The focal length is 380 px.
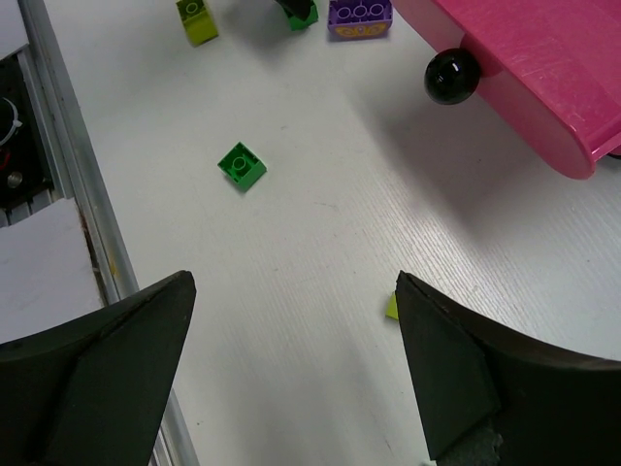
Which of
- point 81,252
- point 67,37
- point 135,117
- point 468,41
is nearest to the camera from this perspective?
point 468,41

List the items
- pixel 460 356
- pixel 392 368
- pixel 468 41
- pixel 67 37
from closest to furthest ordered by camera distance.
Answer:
pixel 460 356 → pixel 468 41 → pixel 392 368 → pixel 67 37

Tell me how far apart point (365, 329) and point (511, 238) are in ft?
0.473

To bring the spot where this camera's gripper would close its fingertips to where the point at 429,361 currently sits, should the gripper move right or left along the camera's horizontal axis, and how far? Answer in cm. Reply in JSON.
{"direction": "right", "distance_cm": 4.1}

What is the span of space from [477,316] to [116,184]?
0.409 metres

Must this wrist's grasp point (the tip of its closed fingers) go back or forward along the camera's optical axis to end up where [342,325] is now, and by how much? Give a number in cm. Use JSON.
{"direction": "forward", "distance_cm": 17.8}

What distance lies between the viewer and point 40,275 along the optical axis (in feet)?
1.314

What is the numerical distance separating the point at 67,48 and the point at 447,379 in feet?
1.904

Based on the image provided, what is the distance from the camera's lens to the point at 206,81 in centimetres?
41.8

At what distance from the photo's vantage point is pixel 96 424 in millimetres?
82

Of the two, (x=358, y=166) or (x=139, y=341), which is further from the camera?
(x=358, y=166)

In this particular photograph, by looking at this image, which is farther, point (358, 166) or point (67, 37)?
point (67, 37)

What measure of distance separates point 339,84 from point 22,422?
1.238 feet

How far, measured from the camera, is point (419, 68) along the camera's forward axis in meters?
0.367

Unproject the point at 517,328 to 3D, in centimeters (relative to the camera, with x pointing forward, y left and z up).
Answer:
(29.9, -16.4, -7.1)

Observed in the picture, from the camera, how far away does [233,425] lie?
32.7 cm

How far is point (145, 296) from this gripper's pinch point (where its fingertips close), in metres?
0.057

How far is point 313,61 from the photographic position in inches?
15.52

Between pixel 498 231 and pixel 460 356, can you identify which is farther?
pixel 498 231

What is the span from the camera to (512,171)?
32.7cm

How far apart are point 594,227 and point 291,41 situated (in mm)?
338

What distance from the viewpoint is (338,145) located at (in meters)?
0.367

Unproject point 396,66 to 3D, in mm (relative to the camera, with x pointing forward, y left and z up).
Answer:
(373, -84, 170)

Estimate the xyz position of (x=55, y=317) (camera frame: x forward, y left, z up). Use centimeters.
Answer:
(38.4, 26.1, -8.1)

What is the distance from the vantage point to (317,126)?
0.376 meters

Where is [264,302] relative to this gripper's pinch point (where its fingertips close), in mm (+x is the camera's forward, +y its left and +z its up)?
(197, 36, -41)

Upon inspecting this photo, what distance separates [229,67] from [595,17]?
0.328 metres
